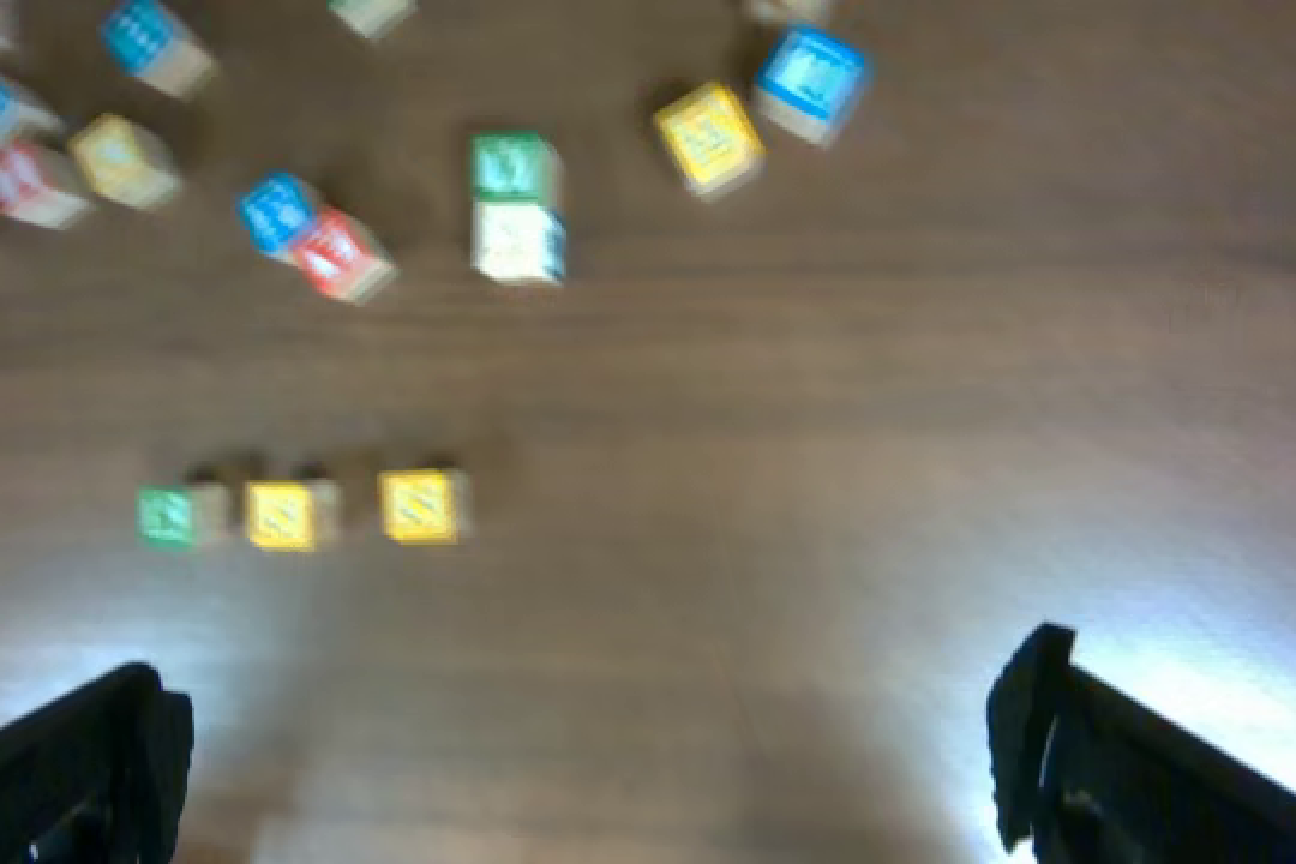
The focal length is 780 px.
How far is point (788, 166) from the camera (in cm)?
35.8
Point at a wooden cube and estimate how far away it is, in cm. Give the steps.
Location: (714, 145)
Opposite edges: (676, 160), (748, 121)
Span in pixels = sqrt((748 - 676)**2 + (160 - 121)**2) = 82 px
Real span ~ 3.4 cm
Distance = focal length * real span / span in pixels = 780 * 3.4 / 82 = 32.3 cm
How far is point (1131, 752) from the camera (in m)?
0.071
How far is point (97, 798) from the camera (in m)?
0.078
